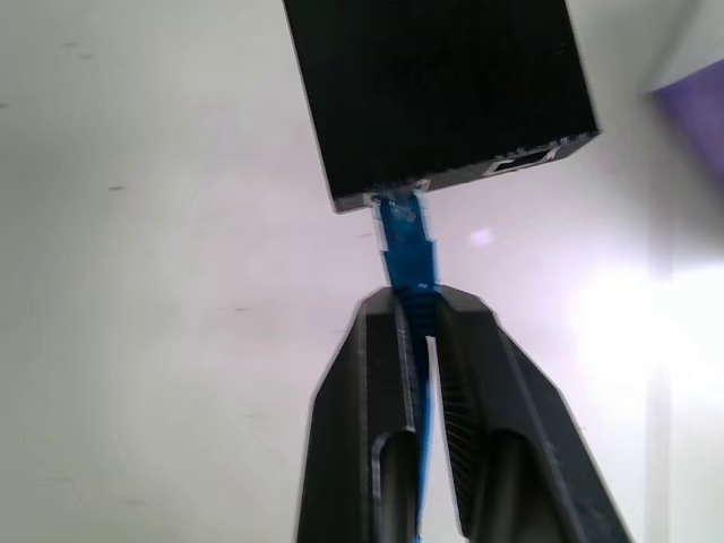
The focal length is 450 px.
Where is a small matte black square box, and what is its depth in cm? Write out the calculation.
Pixel: (448, 93)
Endpoints: (310, 106), (575, 43)
Apparent size = √((575 − 310)² + (106 − 43)²) = 272 px
True size ≈ 4.7 cm
Distance = focal length × true size ÷ apparent size = 450 × 4.7 ÷ 272 = 7.8 cm
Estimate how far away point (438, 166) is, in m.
0.083
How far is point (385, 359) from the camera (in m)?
0.071
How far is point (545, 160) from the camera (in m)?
0.082
